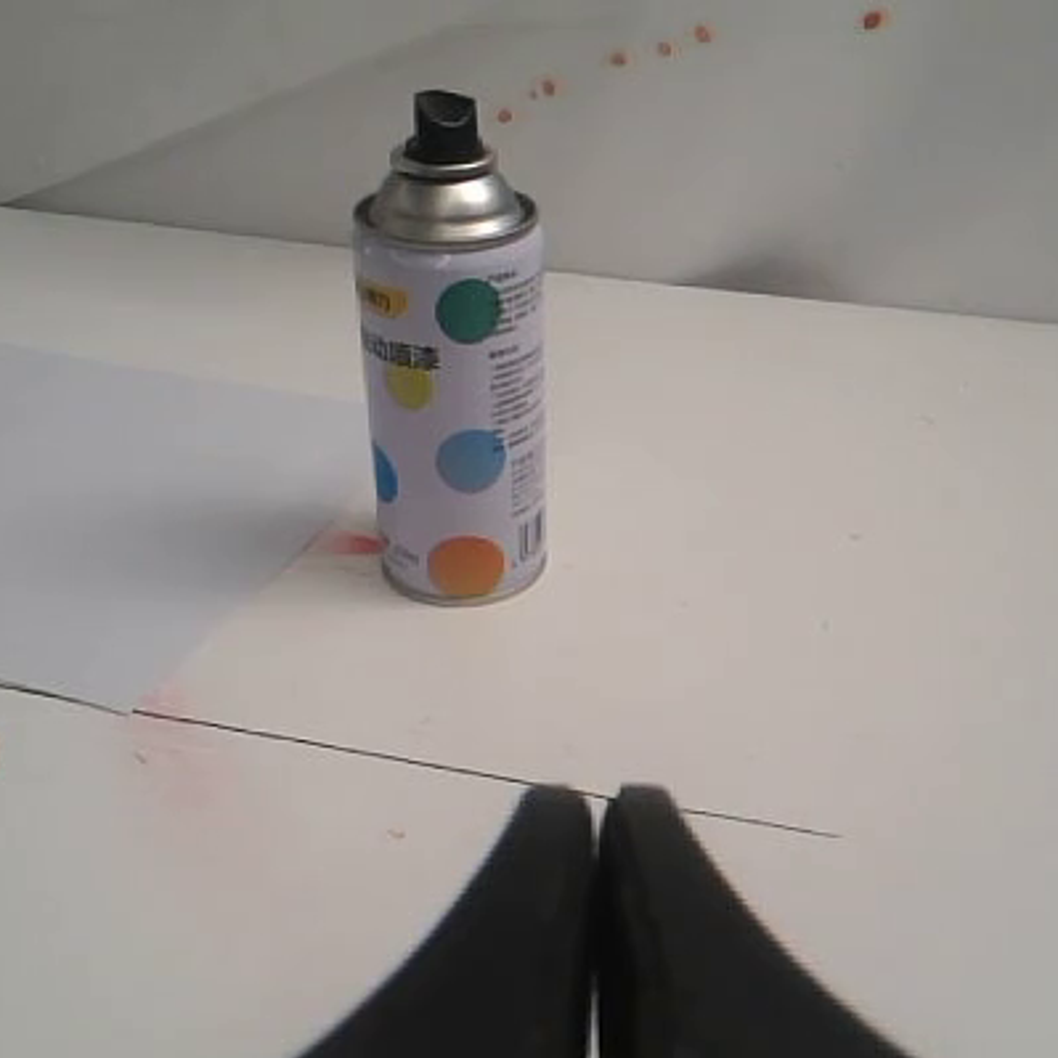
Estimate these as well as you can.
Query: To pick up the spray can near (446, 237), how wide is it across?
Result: Roughly 57 millimetres
